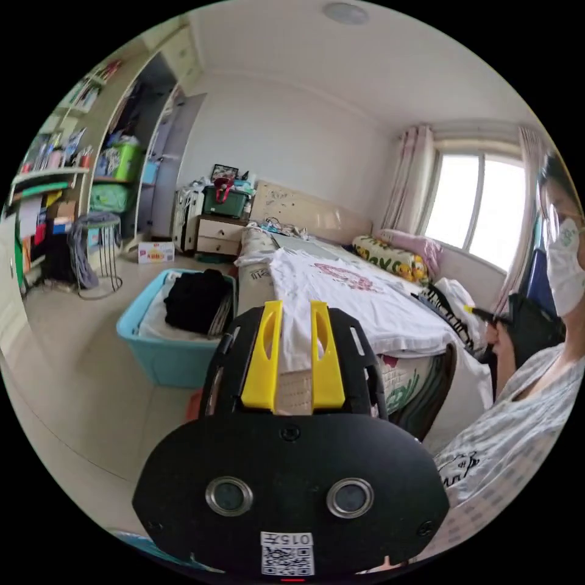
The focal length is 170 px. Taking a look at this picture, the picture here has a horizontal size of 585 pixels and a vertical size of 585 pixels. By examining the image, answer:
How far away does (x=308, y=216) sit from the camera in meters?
2.722

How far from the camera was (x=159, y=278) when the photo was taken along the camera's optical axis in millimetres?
795

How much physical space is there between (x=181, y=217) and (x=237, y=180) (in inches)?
38.50

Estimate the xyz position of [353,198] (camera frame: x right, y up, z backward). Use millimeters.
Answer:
(1113, 1888, -2802)

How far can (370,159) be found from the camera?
2477mm

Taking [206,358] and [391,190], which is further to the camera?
[391,190]

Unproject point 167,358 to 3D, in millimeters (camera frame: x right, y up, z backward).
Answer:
(-451, -215, -489)

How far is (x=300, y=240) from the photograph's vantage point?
197.1 centimetres

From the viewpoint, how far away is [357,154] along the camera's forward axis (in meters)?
2.395

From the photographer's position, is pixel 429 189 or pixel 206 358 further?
pixel 429 189

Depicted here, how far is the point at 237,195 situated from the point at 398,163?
9.713 ft

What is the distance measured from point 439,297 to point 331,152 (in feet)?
9.838

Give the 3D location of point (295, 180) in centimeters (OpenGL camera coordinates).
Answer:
(1.6, 197.3, -246.0)

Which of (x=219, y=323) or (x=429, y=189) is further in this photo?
(x=429, y=189)

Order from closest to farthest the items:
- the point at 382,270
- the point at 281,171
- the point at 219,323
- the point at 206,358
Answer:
the point at 206,358 < the point at 219,323 < the point at 382,270 < the point at 281,171

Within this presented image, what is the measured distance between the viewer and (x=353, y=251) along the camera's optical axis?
2.563 meters

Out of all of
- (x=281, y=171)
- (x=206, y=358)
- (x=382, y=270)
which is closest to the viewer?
(x=206, y=358)

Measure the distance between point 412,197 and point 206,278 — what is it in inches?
124.69

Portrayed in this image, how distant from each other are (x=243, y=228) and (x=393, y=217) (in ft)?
8.234

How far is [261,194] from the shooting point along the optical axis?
2392 mm

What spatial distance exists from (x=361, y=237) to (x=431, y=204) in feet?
4.932

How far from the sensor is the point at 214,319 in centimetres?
69.6

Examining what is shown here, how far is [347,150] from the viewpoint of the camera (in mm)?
2334
